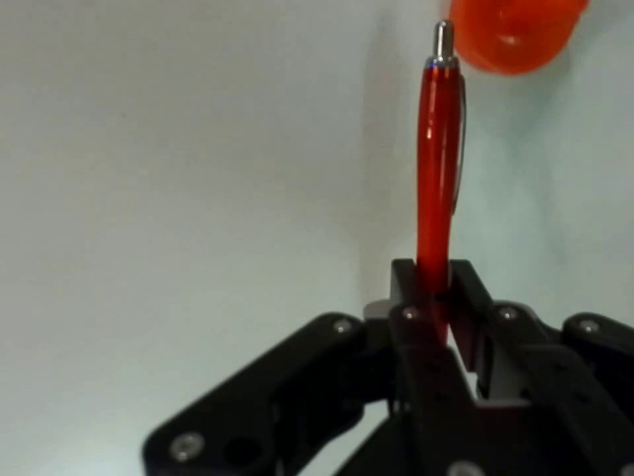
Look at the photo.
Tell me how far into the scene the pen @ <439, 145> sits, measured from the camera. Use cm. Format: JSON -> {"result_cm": 14}
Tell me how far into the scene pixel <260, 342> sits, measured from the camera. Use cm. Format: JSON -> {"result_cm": 22}
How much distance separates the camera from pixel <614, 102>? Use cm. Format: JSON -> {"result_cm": 18}
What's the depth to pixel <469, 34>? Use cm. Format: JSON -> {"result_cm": 16}
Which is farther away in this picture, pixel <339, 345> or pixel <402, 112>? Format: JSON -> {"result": "pixel <402, 112>"}
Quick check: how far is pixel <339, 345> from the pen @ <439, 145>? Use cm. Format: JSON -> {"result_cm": 7}
